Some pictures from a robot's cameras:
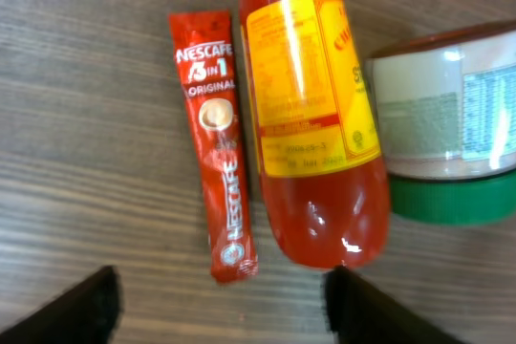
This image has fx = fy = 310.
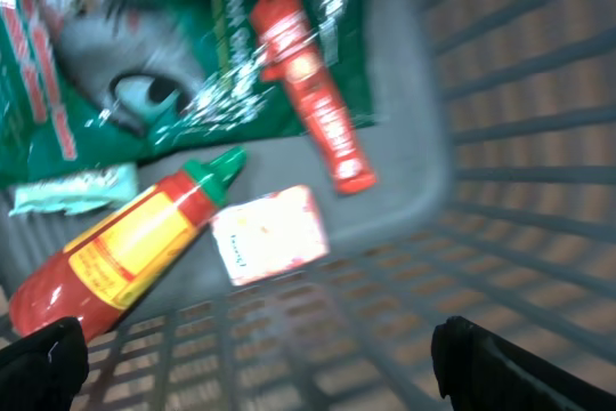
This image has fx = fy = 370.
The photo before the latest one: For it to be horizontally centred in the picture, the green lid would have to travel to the left.
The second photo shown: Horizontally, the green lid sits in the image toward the left.
